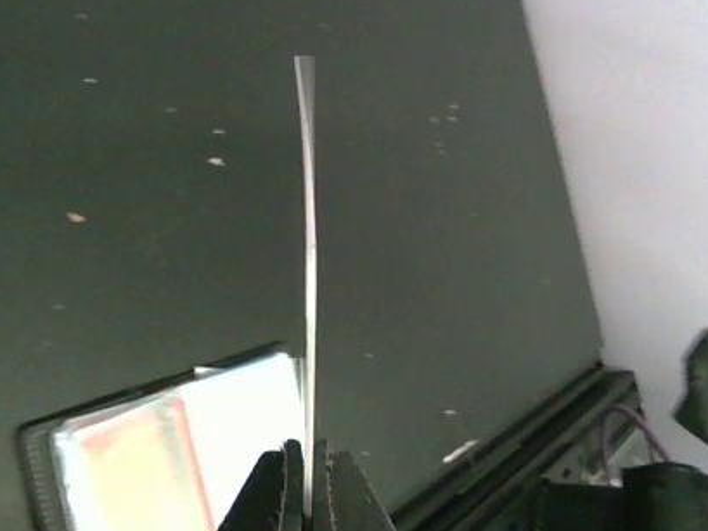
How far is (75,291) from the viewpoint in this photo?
0.29m

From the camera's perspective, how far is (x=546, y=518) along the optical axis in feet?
1.78

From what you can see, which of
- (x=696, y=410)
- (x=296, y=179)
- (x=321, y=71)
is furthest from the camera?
(x=321, y=71)

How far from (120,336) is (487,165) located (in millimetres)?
405

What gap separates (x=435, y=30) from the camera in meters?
0.59

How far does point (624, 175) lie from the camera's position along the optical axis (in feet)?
2.58

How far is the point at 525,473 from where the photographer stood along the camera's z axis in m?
0.57

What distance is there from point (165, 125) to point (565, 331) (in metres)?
0.48

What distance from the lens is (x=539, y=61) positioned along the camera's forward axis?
0.82m

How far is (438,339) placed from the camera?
507mm

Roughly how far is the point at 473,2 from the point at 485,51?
0.158 ft

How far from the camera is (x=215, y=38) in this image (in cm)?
37.9

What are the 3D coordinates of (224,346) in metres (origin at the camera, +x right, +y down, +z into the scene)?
(-0.067, 0.042, 0.347)

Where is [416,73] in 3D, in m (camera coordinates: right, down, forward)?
(0.049, -0.154, 0.548)

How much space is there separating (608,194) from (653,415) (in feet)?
0.85

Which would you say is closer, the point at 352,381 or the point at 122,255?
the point at 122,255

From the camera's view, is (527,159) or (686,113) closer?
(527,159)

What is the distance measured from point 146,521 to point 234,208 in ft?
0.54

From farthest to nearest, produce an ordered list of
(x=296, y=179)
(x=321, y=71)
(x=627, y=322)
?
(x=627, y=322) > (x=321, y=71) > (x=296, y=179)

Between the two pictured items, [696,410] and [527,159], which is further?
[527,159]

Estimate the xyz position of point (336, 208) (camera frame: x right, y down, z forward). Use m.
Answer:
(-0.012, -0.037, 0.439)

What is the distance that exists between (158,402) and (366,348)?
0.17 m

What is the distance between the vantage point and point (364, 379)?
0.43 m
